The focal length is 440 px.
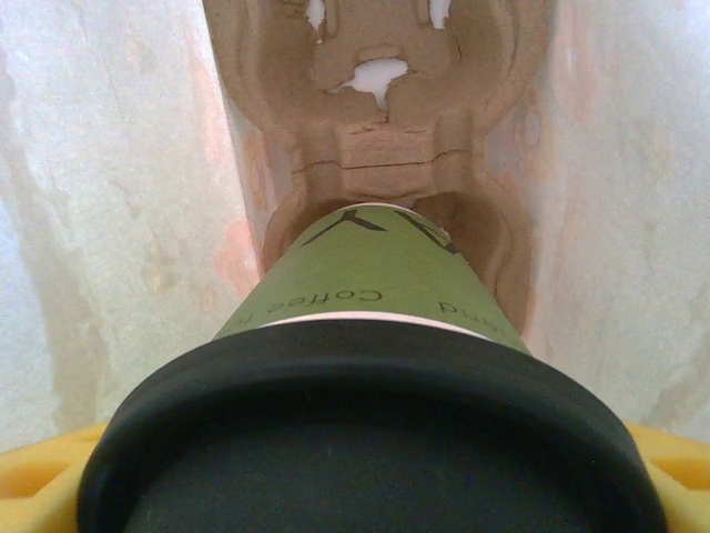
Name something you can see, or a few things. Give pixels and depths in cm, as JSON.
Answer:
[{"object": "brown cardboard carrier", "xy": [377, 133], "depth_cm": 18.4}, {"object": "takeout coffee", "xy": [366, 283], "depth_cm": 8.5}, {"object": "black lid", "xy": [366, 444], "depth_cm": 5.6}]

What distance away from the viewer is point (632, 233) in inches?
7.69

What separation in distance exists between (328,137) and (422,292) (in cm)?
12.1

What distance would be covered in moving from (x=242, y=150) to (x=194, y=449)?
156 millimetres

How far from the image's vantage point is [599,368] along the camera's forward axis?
22.2cm

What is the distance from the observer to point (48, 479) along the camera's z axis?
0.228 feet

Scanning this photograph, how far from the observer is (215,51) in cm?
17.3

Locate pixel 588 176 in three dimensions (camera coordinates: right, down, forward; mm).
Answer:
(104, -40, 189)

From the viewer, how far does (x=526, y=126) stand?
0.19 meters

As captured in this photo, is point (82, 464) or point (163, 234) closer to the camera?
point (82, 464)

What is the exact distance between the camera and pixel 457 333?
0.07m

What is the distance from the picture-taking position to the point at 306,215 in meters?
0.20

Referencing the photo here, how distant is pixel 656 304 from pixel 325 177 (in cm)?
16.8

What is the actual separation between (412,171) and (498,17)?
6.6cm

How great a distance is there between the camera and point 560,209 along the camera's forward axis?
197mm

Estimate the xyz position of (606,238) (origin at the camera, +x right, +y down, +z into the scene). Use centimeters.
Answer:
(11.7, -1.4, 19.8)

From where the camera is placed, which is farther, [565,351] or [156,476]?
[565,351]

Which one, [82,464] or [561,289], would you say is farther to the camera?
[561,289]
